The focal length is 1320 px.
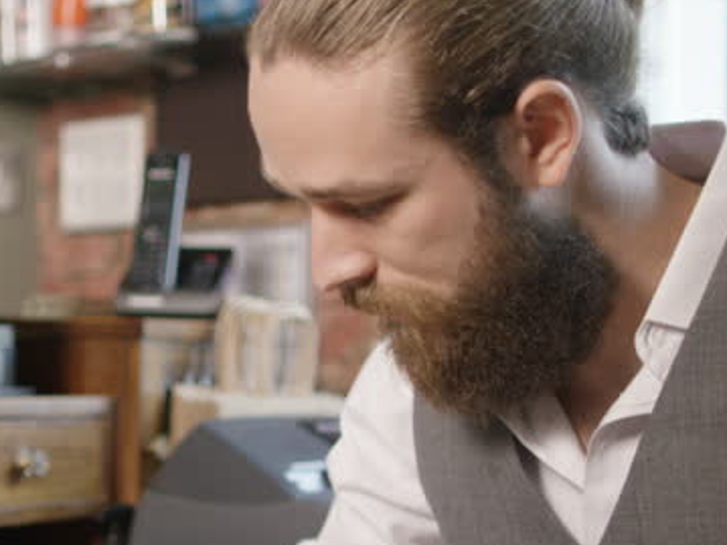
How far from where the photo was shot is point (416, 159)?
94cm

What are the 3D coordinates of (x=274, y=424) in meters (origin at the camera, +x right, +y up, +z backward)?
(-0.11, -0.18, -1.59)

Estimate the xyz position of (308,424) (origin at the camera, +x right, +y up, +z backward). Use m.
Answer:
(-0.07, -0.19, -1.64)

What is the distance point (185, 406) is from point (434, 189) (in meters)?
1.00

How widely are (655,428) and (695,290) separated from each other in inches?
4.6

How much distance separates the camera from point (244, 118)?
7.72 ft

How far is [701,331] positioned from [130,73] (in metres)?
1.71

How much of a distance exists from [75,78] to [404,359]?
5.41 ft

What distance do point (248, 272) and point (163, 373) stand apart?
1.43 feet

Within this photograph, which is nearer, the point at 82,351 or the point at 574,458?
the point at 574,458

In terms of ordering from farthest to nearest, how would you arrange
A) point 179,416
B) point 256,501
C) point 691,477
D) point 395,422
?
point 179,416, point 256,501, point 395,422, point 691,477

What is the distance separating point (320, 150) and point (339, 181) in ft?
0.08

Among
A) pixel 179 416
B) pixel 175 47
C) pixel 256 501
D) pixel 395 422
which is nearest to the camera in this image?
pixel 395 422

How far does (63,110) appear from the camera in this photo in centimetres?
263

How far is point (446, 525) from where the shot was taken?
1066 mm

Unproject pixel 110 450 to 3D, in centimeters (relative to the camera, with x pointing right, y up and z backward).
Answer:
(-36, -25, -182)

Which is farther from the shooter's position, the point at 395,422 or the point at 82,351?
the point at 82,351

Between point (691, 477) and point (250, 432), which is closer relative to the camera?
point (691, 477)

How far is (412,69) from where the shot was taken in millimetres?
936

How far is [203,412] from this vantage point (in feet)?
6.10

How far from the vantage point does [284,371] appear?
1.99 meters

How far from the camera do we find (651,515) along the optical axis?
0.92 meters

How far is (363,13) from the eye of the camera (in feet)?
3.12
